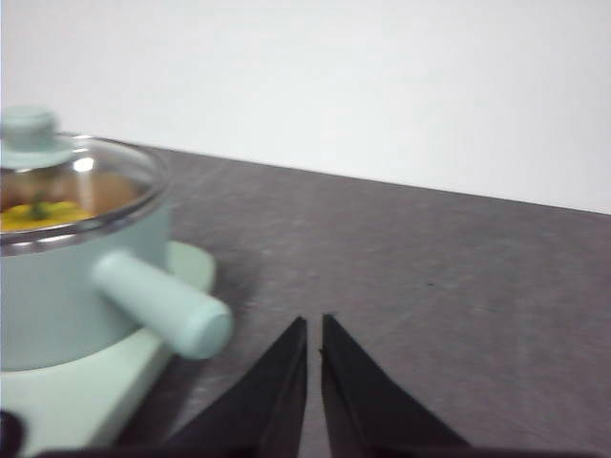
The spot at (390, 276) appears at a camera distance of 0.48 metres.
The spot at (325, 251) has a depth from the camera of 0.52 metres.
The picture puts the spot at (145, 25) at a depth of 0.69 metres.
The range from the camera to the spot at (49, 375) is 0.25 metres.
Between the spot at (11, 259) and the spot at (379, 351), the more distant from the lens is the spot at (379, 351).
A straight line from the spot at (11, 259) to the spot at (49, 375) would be 0.08 metres long.
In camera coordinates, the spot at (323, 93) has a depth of 0.69 metres.
